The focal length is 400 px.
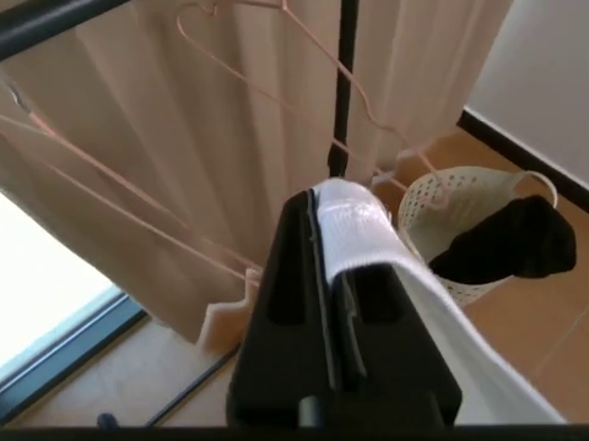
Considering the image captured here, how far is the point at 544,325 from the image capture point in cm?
130.0

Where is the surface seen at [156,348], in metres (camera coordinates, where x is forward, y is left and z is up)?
(1.346, 0.466, -0.432)

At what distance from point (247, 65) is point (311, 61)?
0.590 ft

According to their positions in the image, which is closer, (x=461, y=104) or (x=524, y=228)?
(x=524, y=228)

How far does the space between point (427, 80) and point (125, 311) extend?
1.26 m

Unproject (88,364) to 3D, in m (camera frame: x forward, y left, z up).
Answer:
(1.331, 0.689, -0.483)

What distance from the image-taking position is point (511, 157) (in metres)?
1.64

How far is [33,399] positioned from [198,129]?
3.682 feet

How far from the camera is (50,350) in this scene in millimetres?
1308

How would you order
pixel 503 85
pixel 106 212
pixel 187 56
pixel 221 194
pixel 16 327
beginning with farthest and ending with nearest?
pixel 503 85, pixel 16 327, pixel 221 194, pixel 106 212, pixel 187 56

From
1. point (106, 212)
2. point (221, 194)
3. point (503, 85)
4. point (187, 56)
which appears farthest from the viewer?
point (503, 85)

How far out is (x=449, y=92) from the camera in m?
1.49

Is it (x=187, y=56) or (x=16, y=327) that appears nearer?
(x=187, y=56)

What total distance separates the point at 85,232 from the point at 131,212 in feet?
0.37

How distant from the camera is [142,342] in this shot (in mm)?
1359

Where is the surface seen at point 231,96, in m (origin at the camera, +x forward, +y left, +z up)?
(0.717, 0.113, 0.223)

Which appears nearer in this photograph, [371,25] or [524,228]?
[371,25]

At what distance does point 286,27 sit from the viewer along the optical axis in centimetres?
70.3

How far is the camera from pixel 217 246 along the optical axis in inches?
43.17

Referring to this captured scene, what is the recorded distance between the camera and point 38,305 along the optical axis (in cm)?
119.0

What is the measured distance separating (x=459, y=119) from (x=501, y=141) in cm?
20.0

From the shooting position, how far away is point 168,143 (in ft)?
2.36

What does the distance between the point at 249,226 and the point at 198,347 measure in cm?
50.3
